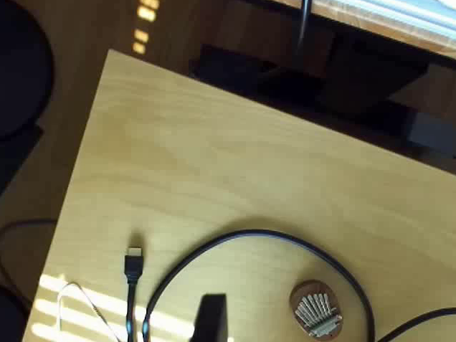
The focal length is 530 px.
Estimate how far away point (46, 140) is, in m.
1.329
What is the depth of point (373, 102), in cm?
90.0
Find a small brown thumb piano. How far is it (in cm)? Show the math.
Pixel: (317, 310)
Opposite edges: (306, 280), (326, 340)
Span in pixels = sqrt((326 - 306)^2 + (340 - 280)^2) = 63 px
Actual span ≈ 6.8 cm
Distance = focal length * actual span / span in pixels = 530 * 6.8 / 63 = 57.2 cm
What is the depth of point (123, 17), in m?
1.291
